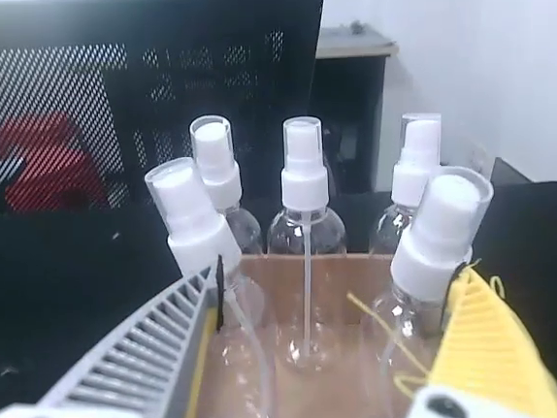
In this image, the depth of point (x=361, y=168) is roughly 161.5 centimeters.
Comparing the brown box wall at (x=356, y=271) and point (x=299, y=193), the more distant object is the brown box wall at (x=356, y=271).
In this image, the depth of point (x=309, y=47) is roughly 36.8 centimeters.
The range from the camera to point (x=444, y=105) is 165.1 centimeters.
